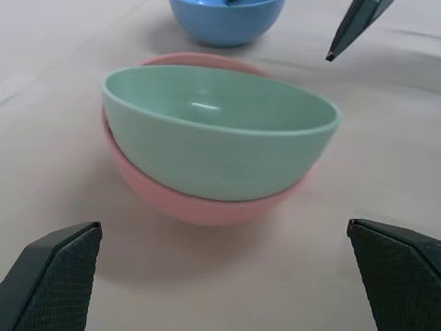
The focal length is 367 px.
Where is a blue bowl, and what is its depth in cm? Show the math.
Pixel: (228, 7)
Endpoints: (172, 11), (280, 11)
Size in the image = 280 - 172 = 108 px
Actual size ~ 10.9 cm
Depth = focal length * actual size / size in the image = 367 * 10.9 / 108 = 37.0 cm
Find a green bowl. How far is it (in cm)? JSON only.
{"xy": [219, 130], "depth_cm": 15.5}
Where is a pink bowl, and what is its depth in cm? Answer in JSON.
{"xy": [194, 199], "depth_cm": 18.5}
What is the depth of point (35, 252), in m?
0.075
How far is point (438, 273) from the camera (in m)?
0.067
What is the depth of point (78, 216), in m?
0.232
